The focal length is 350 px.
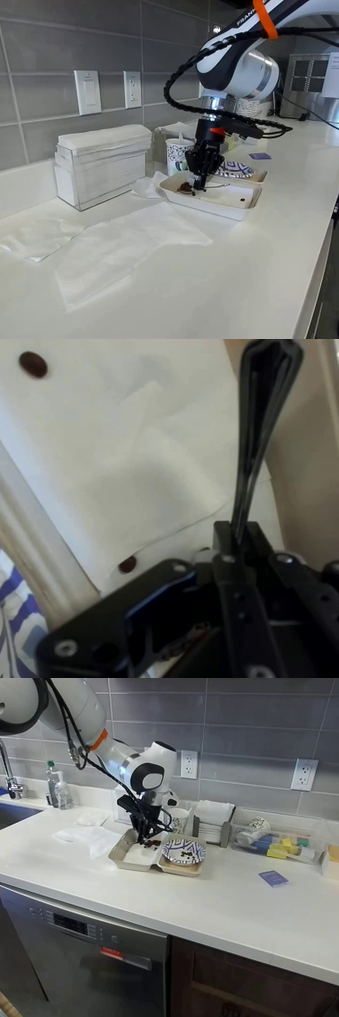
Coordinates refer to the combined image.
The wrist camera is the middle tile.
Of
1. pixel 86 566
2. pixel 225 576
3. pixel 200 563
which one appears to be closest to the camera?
pixel 225 576

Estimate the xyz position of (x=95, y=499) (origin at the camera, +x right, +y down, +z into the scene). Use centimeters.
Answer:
(-3.7, -0.5, 17.3)

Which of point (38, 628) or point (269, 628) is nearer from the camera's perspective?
point (269, 628)

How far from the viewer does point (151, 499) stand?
0.182 metres

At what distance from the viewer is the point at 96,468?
16.9 cm

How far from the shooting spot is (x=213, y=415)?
0.585 feet

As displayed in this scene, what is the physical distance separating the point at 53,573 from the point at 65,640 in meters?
0.094

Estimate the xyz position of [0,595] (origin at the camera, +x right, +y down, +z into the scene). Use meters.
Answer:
(-0.068, 0.035, 0.140)

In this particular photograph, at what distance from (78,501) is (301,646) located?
12.1 centimetres

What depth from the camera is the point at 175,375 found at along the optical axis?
0.167 m

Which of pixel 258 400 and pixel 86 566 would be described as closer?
pixel 258 400

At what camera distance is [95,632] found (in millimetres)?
89

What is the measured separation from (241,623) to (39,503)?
4.63 inches

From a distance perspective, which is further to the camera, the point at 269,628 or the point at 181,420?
the point at 181,420

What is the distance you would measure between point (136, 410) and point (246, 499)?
0.227 ft

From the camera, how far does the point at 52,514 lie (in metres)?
0.169

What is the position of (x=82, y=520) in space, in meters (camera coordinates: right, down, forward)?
(-0.044, 0.006, 0.174)

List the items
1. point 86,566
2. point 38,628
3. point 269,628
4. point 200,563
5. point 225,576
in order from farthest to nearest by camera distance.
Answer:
point 86,566 > point 38,628 > point 200,563 > point 225,576 > point 269,628

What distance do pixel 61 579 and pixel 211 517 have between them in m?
0.086

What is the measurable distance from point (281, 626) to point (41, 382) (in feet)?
0.448

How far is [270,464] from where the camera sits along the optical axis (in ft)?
0.667

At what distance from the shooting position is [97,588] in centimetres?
18.7

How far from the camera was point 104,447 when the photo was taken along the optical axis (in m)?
0.167
